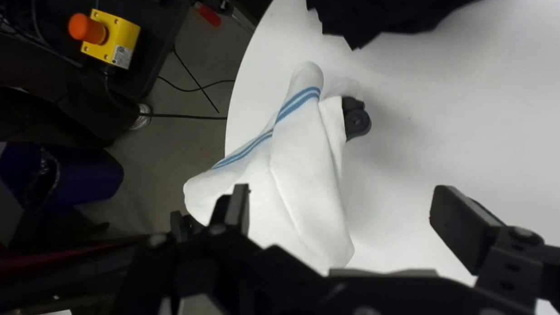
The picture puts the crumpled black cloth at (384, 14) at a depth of 0.51 metres.
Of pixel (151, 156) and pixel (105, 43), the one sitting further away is pixel (151, 156).
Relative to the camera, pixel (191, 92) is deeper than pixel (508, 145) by 1.04 metres.
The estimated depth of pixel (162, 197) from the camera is 1.58 metres.
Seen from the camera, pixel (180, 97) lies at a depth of 1.57 metres.
